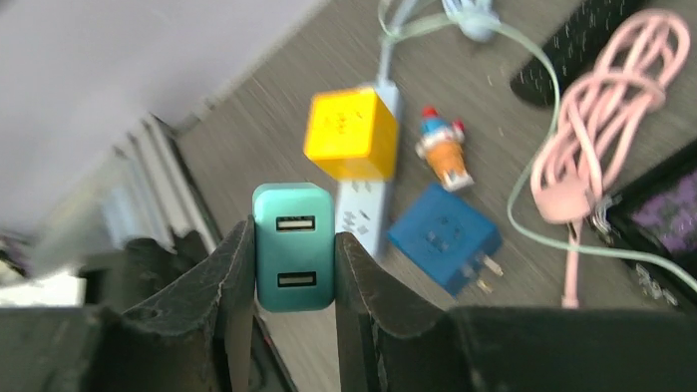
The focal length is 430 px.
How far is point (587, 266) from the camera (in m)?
0.32
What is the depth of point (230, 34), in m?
0.60
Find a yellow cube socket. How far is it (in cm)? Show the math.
Pixel: (352, 127)
Endpoints: (306, 134), (397, 134)
Size in pixels = 397 - 306 = 91 px
Real size: about 8.2 cm
Depth = focal length * real size / size in pixels = 430 * 8.2 / 91 = 38.7 cm
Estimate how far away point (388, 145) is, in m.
0.38
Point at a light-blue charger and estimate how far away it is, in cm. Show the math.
Pixel: (290, 204)
Endpoints: (292, 182), (297, 310)
Size in pixels = sqrt((297 - 292)^2 + (310 - 182)^2) = 128 px
Real size: about 4.0 cm
Depth = focal length * real size / size in pixels = 430 * 4.0 / 128 = 13.4 cm
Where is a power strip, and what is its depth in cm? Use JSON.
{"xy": [361, 195], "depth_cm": 39.7}
